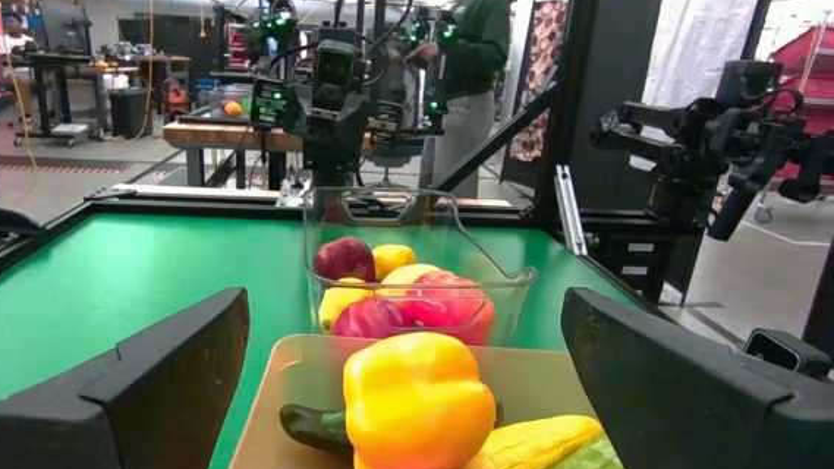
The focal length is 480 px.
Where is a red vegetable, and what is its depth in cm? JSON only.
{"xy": [370, 320], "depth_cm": 36.6}
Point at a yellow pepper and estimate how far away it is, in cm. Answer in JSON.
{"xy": [418, 399], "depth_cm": 23.9}
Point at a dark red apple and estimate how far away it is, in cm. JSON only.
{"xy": [343, 260], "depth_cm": 47.7}
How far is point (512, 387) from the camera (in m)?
0.32
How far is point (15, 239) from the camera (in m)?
0.58
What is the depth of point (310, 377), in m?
0.32
